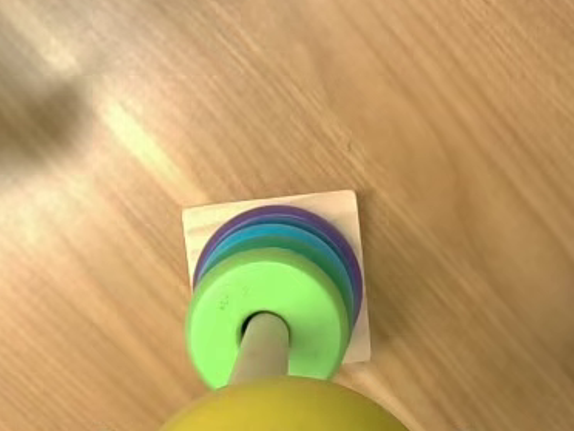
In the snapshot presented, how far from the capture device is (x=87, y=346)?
12.12 inches

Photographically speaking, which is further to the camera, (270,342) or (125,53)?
(125,53)

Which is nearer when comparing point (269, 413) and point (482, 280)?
point (269, 413)

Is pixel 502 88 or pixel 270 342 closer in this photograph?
pixel 270 342

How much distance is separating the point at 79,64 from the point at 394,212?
174mm

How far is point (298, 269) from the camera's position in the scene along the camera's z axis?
0.612ft

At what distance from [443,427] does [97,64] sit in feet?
0.845

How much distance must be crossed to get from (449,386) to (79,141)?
0.228m

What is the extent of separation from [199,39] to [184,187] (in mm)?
74

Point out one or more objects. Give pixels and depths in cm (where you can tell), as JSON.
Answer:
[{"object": "peg", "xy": [264, 348], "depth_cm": 15.5}, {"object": "purple ring", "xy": [286, 212]}, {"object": "light green ring", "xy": [290, 285]}]

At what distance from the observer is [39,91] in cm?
30.2

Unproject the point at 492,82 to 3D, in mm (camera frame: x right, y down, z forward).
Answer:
(102, -65, 301)

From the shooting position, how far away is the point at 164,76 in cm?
30.2

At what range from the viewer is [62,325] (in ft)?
1.008

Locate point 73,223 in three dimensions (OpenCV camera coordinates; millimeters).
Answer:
(-109, 4, 305)

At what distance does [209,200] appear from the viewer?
305 mm

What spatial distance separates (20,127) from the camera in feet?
0.993

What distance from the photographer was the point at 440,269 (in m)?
0.306
